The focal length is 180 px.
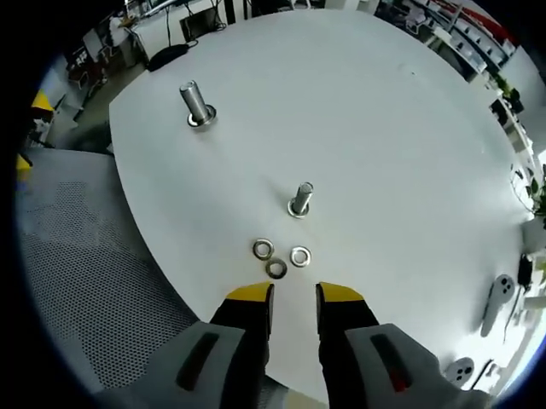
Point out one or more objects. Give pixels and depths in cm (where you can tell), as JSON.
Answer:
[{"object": "small threaded stud", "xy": [300, 199]}, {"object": "thicker stud", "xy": [196, 105], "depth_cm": 15.4}, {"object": "white round table", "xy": [401, 128], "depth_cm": 20.7}]

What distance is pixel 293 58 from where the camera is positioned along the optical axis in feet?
0.785

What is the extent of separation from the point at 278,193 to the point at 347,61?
29.7 centimetres

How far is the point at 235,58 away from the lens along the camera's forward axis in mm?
238

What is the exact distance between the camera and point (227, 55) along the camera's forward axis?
0.793 feet

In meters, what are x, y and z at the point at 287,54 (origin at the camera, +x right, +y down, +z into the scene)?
(-0.001, -0.272, 0.243)

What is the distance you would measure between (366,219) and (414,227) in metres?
0.067

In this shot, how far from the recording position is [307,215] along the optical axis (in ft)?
0.554

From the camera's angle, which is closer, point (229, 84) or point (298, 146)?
point (298, 146)

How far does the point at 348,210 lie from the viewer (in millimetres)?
172

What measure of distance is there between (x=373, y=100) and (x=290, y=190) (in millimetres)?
196

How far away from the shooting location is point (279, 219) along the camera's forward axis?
6.57 inches

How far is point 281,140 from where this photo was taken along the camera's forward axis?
0.189m

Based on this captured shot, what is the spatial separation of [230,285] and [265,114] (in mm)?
192

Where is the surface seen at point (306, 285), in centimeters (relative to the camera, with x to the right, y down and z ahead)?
(1.7, 7.3, 15.2)

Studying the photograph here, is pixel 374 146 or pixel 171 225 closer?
pixel 171 225

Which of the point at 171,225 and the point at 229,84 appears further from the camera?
the point at 229,84

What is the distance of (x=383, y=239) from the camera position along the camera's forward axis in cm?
16.6
